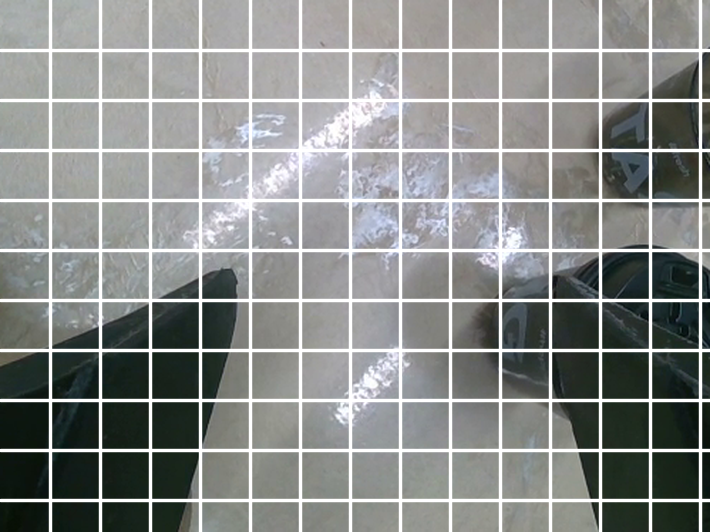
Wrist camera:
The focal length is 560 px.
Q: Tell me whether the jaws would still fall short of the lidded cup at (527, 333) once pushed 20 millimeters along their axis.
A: yes
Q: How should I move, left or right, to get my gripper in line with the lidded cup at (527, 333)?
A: right
